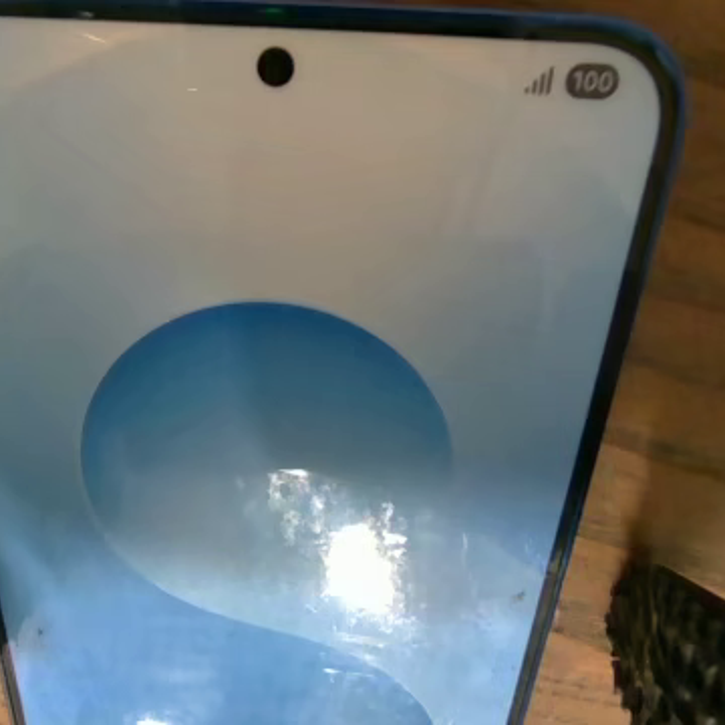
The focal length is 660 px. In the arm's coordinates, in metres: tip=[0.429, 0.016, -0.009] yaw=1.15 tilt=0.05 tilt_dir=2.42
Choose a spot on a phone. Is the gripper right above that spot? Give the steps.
Phone: at (282, 218)
Going straight down, the gripper lands at: (296, 594)
Gap right in the image ≈ -0.002 m
Gap up in the image ≈ 0.055 m
Image right, in the arm's axes = (cos(yaw), sin(yaw)) = (cos(1.15), sin(1.15)) = (0.408, 0.913)
Image up, in the arm's axes = (-sin(yaw), cos(yaw)) = (-0.913, 0.408)
Move = gap right × image right + gap up × image up = -0.002 × (0.408, 0.913) + 0.055 × (-0.913, 0.408) = (-0.051, 0.021) m
Target = tip + move = (0.429, 0.016) + (-0.051, 0.021) = (0.378, 0.037) m
Length of the move = √((-0.051)² + 0.021²) = 0.055 m
Lined up (within 0.02 m)? 0.055 ≥ 0.02, so no
